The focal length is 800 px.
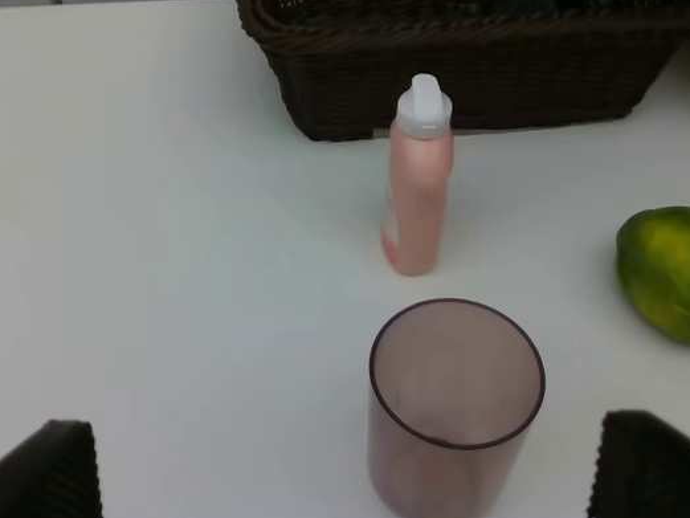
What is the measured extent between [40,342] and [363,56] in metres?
0.243

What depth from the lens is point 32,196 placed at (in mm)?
503

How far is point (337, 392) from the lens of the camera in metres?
0.421

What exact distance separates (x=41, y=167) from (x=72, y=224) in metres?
0.057

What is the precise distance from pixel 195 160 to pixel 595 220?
258mm

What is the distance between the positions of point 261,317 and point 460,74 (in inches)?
7.60

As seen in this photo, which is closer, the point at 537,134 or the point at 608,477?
the point at 608,477

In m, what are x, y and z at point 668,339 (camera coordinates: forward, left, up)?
(0.448, -0.176, -0.044)

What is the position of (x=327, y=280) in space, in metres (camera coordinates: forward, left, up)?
(0.469, 0.010, -0.012)

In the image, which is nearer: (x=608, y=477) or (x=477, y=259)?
(x=608, y=477)

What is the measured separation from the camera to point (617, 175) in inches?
20.88

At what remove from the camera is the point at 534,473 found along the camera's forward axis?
1.303ft

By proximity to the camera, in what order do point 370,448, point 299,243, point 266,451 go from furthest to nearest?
point 299,243
point 266,451
point 370,448

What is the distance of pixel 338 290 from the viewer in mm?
464

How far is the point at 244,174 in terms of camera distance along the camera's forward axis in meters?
0.522

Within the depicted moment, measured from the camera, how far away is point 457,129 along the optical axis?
548 mm

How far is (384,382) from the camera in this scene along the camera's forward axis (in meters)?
0.346

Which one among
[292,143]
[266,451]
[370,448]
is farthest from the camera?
[292,143]

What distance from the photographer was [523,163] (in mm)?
536

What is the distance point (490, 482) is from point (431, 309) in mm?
75

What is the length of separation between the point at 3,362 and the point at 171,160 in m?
0.170

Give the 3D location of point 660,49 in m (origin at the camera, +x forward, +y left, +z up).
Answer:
(0.497, -0.192, 0.128)

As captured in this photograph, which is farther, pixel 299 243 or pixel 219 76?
pixel 219 76
